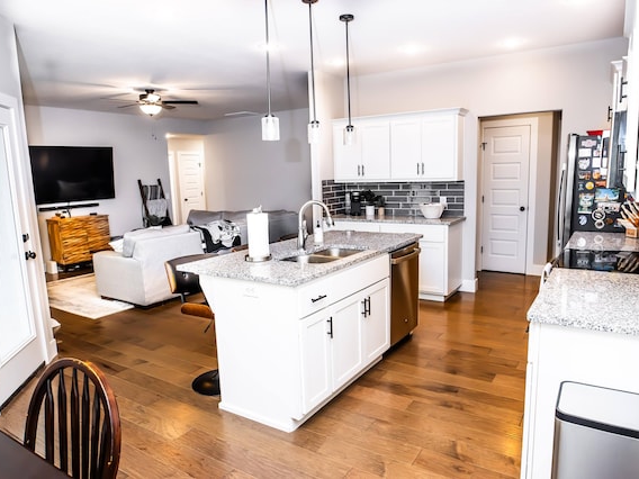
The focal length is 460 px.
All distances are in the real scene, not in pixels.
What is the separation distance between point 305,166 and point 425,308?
440cm

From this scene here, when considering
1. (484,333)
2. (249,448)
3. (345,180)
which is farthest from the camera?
(345,180)

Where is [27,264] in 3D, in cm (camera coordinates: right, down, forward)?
(-214, 19, 340)

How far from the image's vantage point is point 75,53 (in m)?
4.24

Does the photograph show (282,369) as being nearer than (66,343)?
Yes

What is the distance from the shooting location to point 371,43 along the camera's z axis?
419 centimetres

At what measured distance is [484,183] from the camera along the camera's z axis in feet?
20.0

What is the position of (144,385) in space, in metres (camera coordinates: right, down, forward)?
(-1.20, 1.00, 3.18)

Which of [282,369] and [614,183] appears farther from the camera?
[282,369]

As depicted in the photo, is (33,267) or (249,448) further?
(33,267)

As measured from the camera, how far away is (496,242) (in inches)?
243

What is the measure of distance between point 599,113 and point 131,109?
675cm

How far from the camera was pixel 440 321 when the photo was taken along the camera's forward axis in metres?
4.29

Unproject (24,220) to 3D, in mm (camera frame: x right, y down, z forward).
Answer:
(-2137, -134, 3365)

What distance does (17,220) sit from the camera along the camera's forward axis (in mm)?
3269

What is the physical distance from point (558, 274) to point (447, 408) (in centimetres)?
103

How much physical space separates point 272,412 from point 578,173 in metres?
3.17

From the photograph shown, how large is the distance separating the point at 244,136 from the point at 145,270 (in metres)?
4.86

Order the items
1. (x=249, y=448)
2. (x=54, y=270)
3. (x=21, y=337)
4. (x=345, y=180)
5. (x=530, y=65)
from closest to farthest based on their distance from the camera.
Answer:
(x=249, y=448) → (x=21, y=337) → (x=530, y=65) → (x=345, y=180) → (x=54, y=270)

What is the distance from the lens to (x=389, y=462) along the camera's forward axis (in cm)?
225

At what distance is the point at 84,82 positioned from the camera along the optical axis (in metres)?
5.46

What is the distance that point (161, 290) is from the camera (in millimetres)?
5033

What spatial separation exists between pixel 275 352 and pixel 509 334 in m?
2.33
